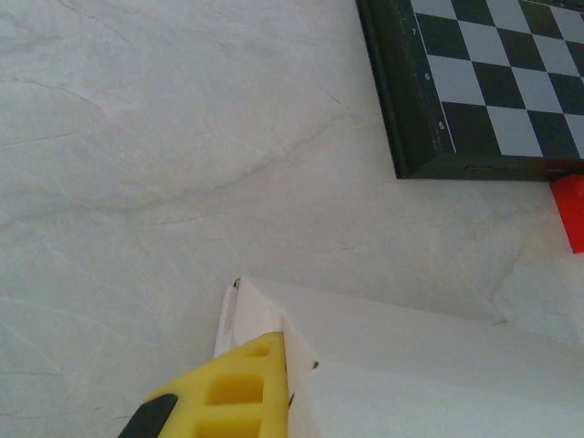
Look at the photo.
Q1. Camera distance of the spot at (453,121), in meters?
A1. Somewhere near 0.242 meters.

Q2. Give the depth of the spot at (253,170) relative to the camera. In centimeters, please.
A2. 23.2 centimeters, roughly.

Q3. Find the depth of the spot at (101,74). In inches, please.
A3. 8.7 inches, roughly.

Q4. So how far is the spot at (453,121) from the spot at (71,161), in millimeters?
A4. Straight line: 240 millimeters.

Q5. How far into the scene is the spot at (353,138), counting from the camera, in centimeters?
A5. Maybe 26.4 centimeters.

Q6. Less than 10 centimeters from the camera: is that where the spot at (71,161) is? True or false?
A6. False.

